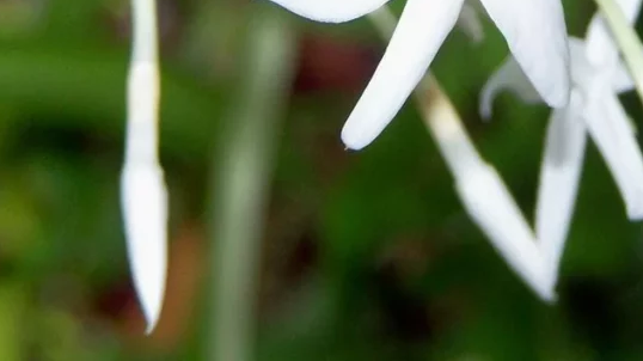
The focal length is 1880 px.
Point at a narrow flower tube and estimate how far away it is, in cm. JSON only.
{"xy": [141, 114], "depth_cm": 13.6}
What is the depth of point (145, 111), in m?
0.136
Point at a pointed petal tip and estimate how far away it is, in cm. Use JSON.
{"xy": [146, 236], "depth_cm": 13.3}
